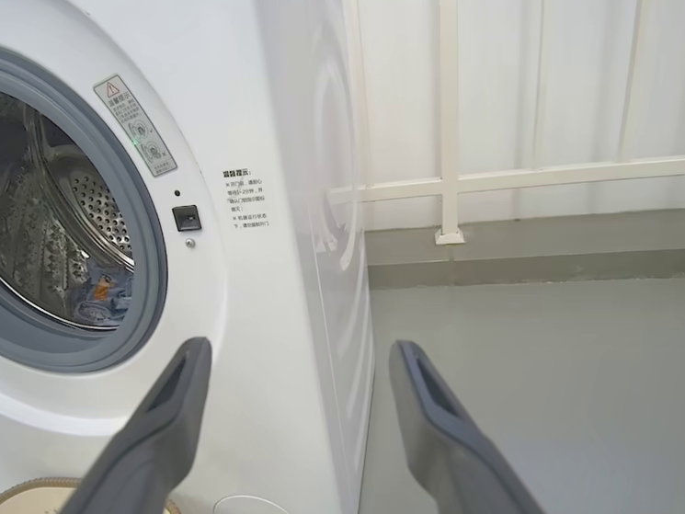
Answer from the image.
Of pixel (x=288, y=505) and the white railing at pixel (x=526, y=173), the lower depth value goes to pixel (x=288, y=505).
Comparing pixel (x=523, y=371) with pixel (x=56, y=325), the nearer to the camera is pixel (x=56, y=325).
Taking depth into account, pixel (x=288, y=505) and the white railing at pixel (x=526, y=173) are 0.921 m apart.
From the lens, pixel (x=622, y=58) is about 1.045 m away.
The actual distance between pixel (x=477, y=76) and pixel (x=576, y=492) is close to 0.855 m.
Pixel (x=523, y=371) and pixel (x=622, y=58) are 0.719 m apart.
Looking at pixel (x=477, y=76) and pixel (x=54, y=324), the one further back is pixel (x=477, y=76).
